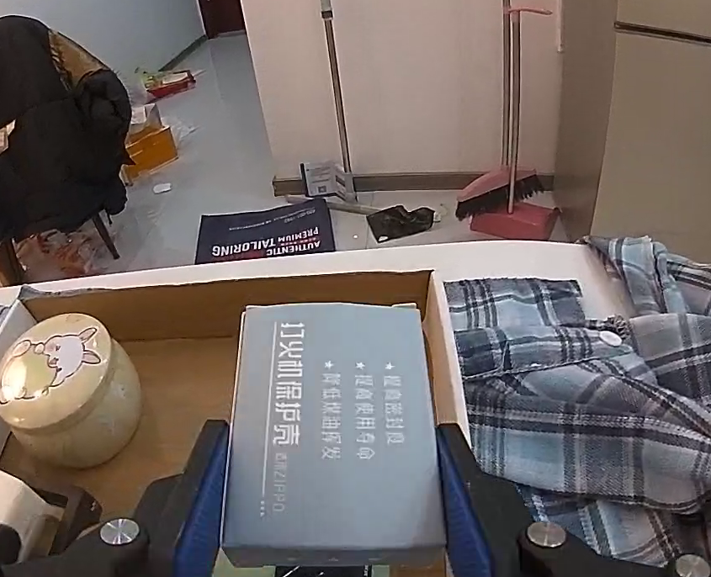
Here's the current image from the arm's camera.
Input: When you look at this photo, can you tell me which of the two, the spot at pixel (501, 316) or the spot at pixel (91, 395), is positioned farther away from the camera that took it?
Output: the spot at pixel (501, 316)
Input: Relative to the spot at pixel (547, 119), how far back does the spot at pixel (176, 99) sit, in inches?
Output: 50.7in
Input: Report the depth value at the spot at pixel (405, 72). [inches]
Output: 57.2in
Input: Length of the straight line joining the spot at pixel (91, 395) and the spot at pixel (501, 316), in inches?
Output: 8.2in
Input: How far back from the lens is the spot at pixel (579, 407), in inches?
Output: 8.1in
Input: Depth to the spot at pixel (50, 429), please. [inches]
Output: 7.6in
Input: Say how far the spot at pixel (50, 429) is from the spot at pixel (547, 119). [inches]
Output: 62.7in
